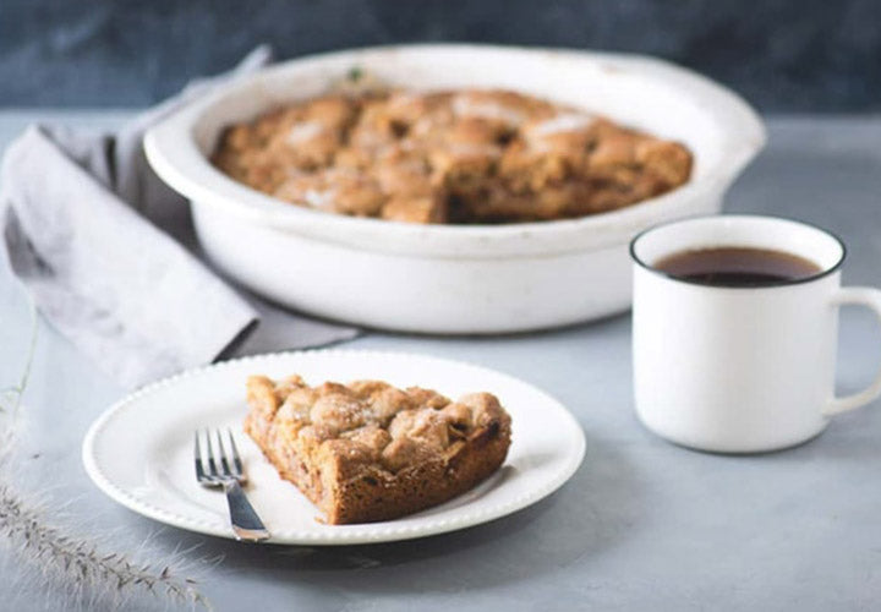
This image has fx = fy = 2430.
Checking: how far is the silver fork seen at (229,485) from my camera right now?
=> 37.5 inches
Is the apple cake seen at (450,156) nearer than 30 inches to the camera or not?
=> no
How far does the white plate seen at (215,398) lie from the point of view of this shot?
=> 40.6 inches
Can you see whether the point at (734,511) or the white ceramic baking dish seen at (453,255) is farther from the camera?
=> the white ceramic baking dish seen at (453,255)
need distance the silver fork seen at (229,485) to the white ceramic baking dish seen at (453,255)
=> 8.3 inches
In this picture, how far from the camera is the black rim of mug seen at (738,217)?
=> 41.2 inches
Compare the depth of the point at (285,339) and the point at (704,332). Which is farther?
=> the point at (285,339)
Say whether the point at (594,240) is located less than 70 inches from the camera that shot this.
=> yes
